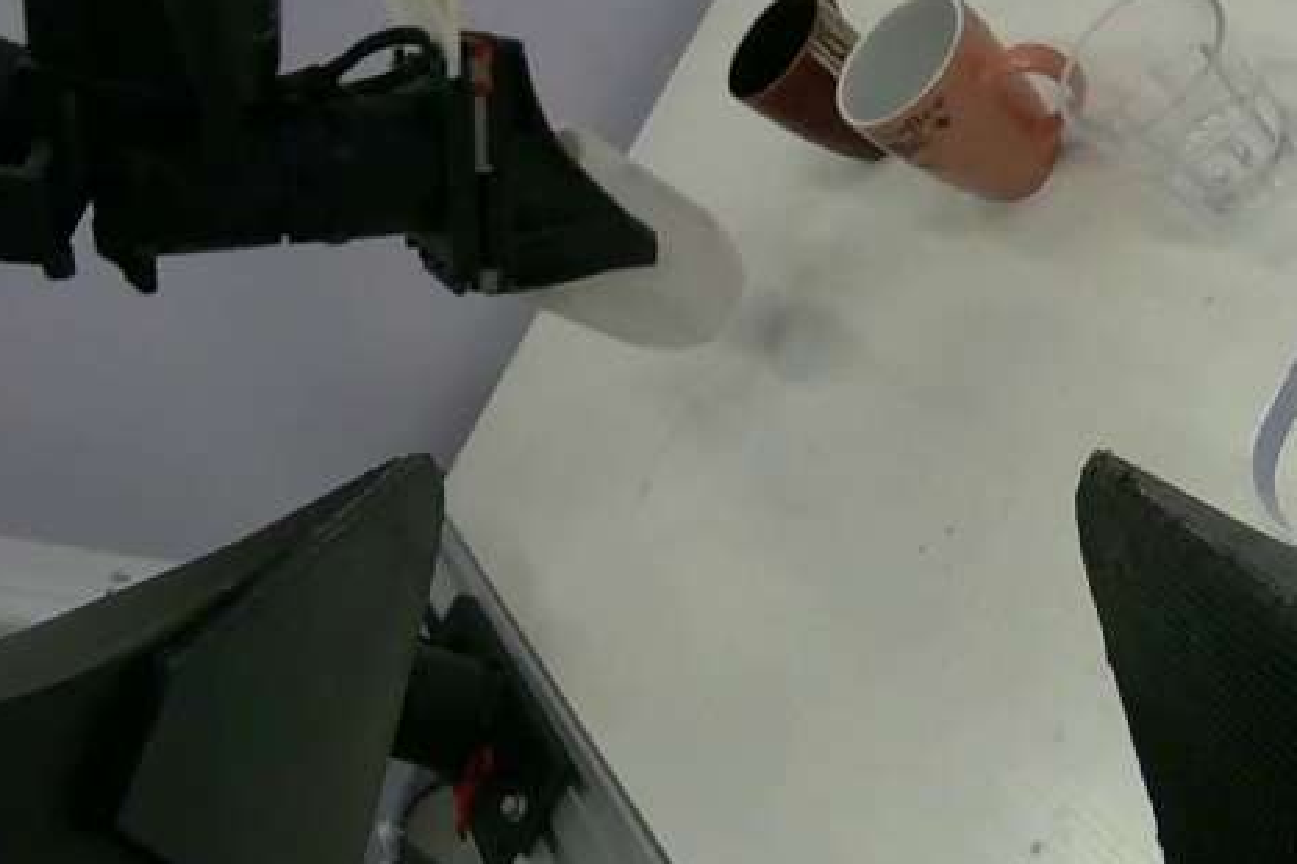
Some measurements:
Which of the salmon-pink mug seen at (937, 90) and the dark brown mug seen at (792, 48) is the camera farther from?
dark brown mug

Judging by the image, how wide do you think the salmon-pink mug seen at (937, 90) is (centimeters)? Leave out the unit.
6.2

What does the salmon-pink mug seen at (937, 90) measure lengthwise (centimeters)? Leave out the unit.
9.8

